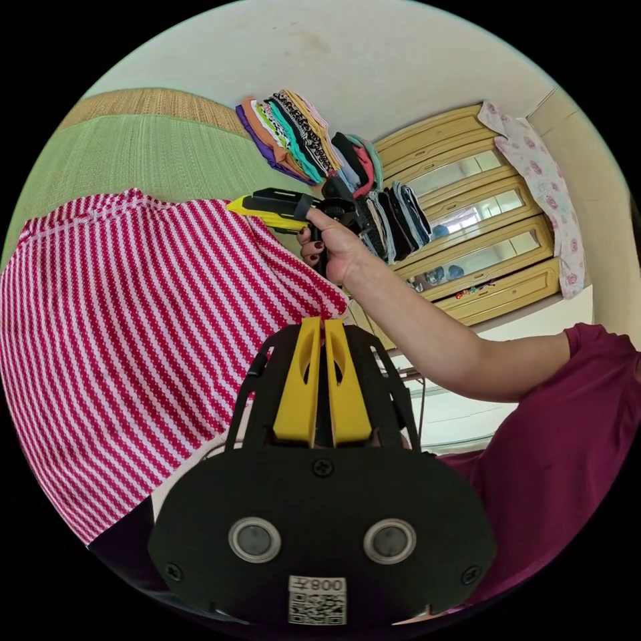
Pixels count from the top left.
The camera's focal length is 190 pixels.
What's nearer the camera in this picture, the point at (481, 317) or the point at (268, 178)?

The point at (268, 178).

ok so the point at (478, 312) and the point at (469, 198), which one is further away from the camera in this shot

The point at (478, 312).

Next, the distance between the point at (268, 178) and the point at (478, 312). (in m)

2.02 meters.

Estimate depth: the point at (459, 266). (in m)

1.43 meters.

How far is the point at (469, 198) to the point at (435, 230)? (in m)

0.47 meters.

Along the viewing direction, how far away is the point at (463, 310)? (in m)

1.54 meters.

